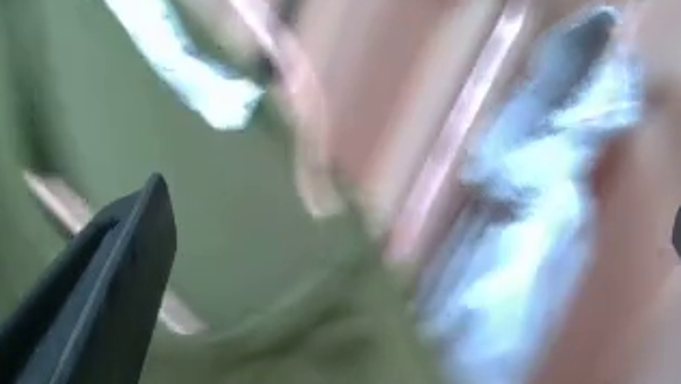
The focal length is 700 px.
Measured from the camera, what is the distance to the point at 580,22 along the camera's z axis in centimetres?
58.5

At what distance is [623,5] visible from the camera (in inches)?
22.10

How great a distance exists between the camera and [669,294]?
0.611 m

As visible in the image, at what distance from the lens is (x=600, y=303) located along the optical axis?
662 millimetres
